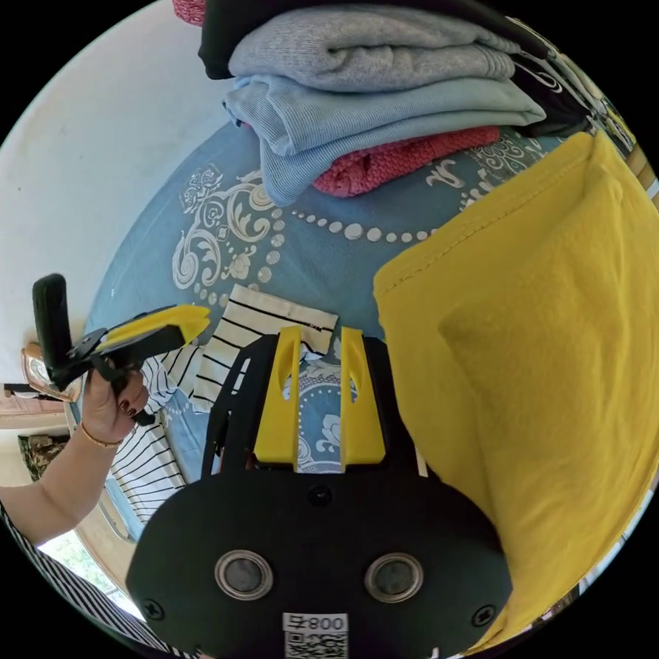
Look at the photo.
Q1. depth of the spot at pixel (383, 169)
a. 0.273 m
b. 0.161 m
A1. b. 0.161 m

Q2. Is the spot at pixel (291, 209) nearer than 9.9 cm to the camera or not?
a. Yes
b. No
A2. b. No

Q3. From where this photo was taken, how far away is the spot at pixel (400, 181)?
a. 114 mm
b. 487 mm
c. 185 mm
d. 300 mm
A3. c. 185 mm

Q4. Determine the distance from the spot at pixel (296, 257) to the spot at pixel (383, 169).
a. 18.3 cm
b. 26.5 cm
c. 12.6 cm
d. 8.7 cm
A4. c. 12.6 cm

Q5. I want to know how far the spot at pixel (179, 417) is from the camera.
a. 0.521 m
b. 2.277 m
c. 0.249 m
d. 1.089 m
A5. c. 0.249 m

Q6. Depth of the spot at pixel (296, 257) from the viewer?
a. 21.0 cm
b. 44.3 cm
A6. a. 21.0 cm

